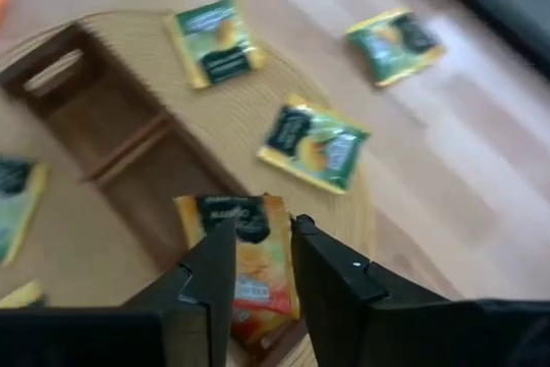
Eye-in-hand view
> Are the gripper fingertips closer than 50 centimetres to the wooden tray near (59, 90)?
Yes
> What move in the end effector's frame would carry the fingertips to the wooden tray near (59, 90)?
Left by 14.4 centimetres / up by 3.2 centimetres / forward by 15.9 centimetres
